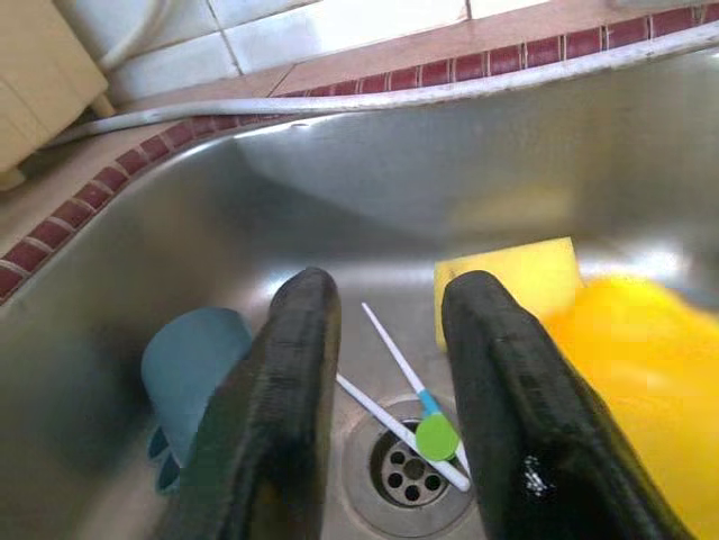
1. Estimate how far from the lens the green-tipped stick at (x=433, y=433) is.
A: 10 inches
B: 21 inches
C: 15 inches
A
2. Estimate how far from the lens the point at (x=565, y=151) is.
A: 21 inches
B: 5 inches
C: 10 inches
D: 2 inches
C
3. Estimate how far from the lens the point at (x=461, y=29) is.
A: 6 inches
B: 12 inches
B
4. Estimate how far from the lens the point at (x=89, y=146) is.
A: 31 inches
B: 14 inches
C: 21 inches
B
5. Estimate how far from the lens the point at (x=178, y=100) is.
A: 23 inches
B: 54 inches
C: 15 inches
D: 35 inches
C
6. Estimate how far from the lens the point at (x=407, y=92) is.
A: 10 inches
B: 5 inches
A
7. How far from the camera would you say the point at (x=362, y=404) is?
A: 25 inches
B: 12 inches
B
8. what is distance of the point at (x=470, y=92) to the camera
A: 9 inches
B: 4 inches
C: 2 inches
A
